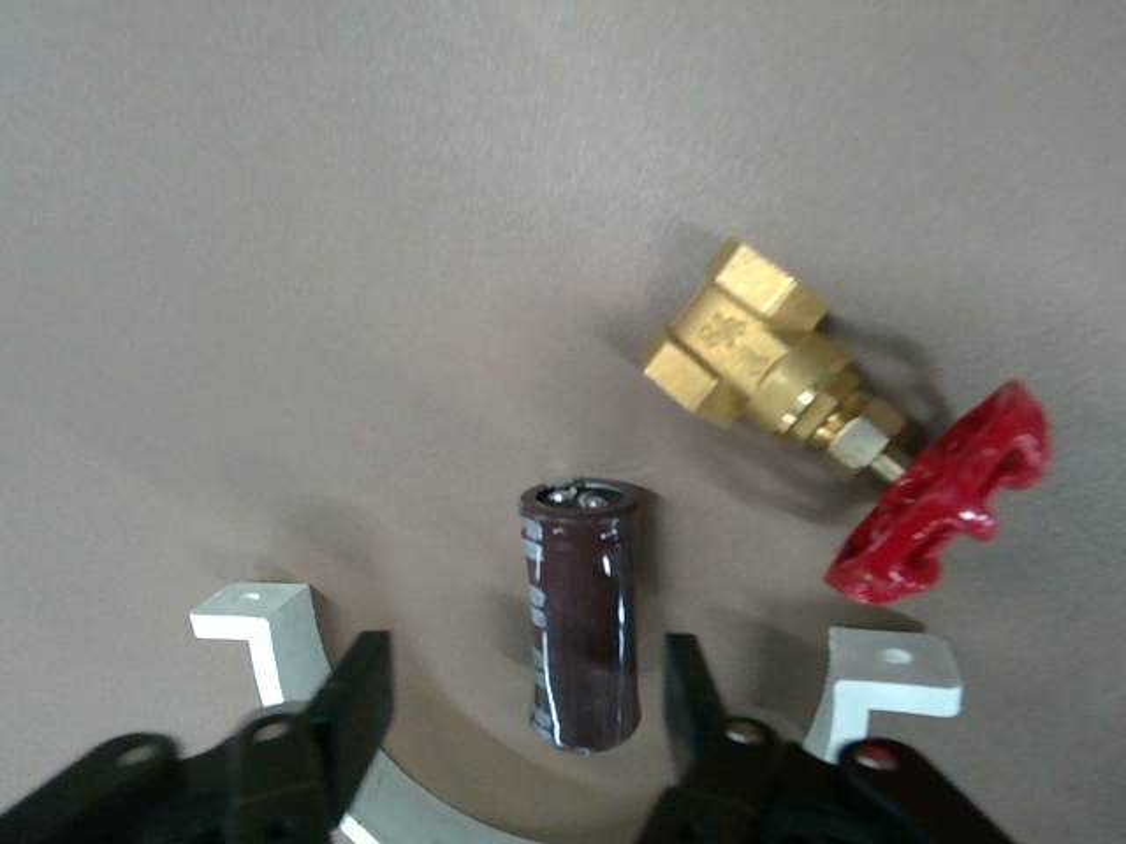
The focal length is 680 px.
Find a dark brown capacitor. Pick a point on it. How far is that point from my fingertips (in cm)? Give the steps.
Where the fingertips would meet: pixel (525, 687), depth ~ 16.4 cm
Dark brown capacitor: pixel (583, 614), depth ~ 15.8 cm
Forward = object depth - fingertip depth = 15.8 - 16.4 = -0.6 cm
Right of the fingertips ~ 1.4 cm
Down from the fingertips ~ -1.9 cm
Total distance = sqrt(forward**2 + right**2 + down**2) = sqrt((-0.6)**2 + 1.4**2 + (-1.9)**2) = 2.4 cm
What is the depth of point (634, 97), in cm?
15.5
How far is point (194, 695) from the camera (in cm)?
23.2
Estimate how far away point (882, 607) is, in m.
0.17
